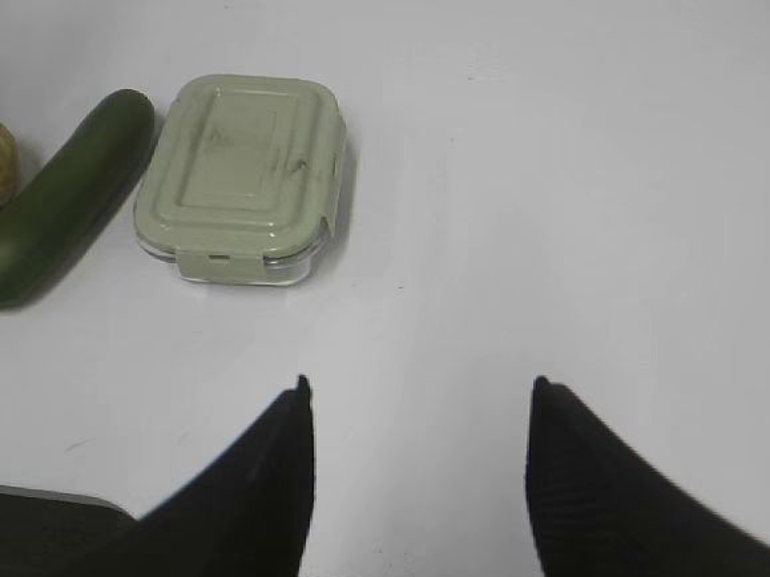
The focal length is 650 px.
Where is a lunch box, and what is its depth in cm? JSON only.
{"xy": [241, 173], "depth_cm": 36.3}
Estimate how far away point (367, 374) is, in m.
0.36
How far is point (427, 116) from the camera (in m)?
0.48
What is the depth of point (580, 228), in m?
0.43
